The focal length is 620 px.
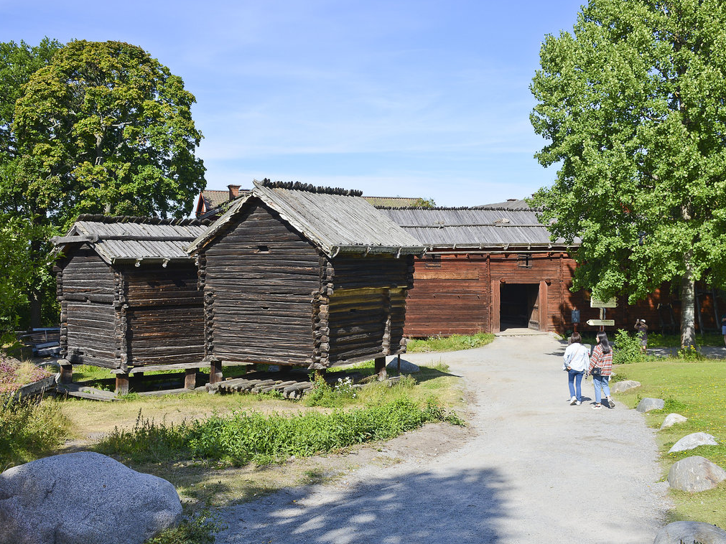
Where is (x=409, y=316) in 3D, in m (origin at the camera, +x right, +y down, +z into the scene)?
(2.48, 2.34, 32.84)

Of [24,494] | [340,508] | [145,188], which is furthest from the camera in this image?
[145,188]

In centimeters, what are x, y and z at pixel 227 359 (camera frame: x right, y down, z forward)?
(-417, 270, 1933)

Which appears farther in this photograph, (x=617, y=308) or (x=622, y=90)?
(x=617, y=308)

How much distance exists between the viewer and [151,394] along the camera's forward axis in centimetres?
2003

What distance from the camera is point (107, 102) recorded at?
104 feet

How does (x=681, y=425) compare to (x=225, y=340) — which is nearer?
(x=681, y=425)

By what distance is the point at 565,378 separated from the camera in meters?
21.5

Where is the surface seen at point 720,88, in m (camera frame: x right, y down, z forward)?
(12.38, -6.35, 21.20)

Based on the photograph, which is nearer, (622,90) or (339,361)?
(339,361)

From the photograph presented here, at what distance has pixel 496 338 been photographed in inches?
1255

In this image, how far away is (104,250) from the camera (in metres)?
19.3

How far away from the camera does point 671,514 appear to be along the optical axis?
8.32 meters

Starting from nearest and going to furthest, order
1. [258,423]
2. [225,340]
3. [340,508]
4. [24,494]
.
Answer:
1. [24,494]
2. [340,508]
3. [258,423]
4. [225,340]

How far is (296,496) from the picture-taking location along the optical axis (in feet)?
32.2

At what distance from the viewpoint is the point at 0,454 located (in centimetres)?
1074

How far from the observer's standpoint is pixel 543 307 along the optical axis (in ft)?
108

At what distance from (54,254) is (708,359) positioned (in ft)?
73.2

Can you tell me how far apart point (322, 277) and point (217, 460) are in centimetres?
687

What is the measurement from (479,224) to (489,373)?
14406mm

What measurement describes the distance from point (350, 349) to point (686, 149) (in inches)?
524

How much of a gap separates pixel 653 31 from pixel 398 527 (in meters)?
23.2

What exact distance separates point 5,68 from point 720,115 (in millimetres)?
34960
